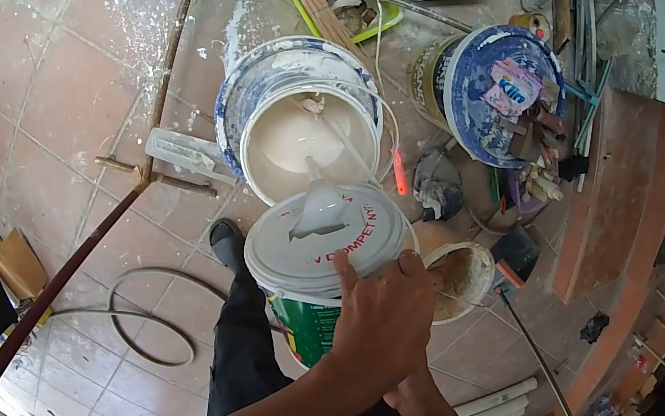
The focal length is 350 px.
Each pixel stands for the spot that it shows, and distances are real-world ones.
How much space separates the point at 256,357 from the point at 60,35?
1.072 metres

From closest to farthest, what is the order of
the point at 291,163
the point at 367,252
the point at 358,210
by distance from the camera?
the point at 367,252 → the point at 358,210 → the point at 291,163

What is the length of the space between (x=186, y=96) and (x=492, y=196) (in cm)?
103.4

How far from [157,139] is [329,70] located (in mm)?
518

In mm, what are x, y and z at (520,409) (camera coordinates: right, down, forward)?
(1290, 1310, 1740)

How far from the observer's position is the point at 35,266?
3.175 feet

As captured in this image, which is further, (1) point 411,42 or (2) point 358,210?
(1) point 411,42

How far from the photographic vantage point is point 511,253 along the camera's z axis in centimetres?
123.5

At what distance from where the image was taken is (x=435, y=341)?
1.447 m

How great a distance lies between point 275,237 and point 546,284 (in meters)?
1.560

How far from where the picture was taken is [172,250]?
42.05 inches

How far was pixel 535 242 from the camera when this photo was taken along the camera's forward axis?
1256mm

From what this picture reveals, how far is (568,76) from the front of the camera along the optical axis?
1.004 m

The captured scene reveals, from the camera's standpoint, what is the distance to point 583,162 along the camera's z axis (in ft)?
3.387

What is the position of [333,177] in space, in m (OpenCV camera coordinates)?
(0.003, -0.054, 0.609)

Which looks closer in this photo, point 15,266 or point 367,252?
point 367,252

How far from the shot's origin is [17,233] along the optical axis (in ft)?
3.014

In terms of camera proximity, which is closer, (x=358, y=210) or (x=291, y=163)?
(x=358, y=210)

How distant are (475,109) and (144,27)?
87.7cm

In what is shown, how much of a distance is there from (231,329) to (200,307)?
0.596 meters

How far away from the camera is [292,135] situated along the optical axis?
0.598 meters

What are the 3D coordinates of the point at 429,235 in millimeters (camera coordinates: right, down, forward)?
(295, 83, 1013)

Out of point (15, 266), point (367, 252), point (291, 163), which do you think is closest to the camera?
point (367, 252)
